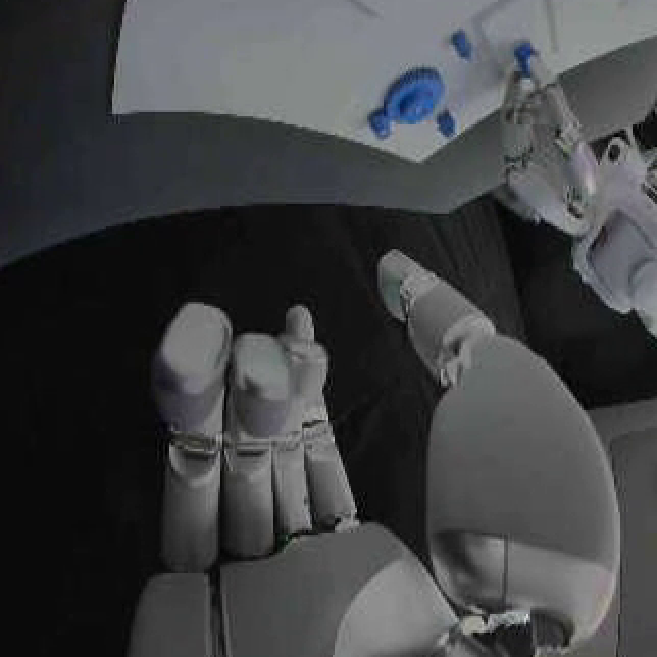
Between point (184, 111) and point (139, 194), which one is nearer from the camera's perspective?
point (184, 111)

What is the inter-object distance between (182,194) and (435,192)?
55.4 cm

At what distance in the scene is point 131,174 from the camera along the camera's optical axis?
0.633 ft

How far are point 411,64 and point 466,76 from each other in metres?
0.076

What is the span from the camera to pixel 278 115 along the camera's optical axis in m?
0.219

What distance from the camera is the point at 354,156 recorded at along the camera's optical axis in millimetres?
340

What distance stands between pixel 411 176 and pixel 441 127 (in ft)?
0.597

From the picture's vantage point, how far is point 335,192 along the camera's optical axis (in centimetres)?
42.3

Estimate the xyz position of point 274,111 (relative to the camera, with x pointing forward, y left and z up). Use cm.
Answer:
(21.2, 4.9, 15.0)

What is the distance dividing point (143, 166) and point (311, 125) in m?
0.155

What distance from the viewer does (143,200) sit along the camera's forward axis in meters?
0.230

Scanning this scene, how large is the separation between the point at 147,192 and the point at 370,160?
0.281 meters

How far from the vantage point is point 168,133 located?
0.181m

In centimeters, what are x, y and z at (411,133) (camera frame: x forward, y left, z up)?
(31.5, -10.0, 20.4)

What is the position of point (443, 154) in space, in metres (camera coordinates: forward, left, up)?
(0.411, -0.188, 0.243)

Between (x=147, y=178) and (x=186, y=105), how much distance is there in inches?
3.07

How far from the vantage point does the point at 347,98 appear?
0.744ft

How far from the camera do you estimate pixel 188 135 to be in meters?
0.195

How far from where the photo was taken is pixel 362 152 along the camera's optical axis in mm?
336
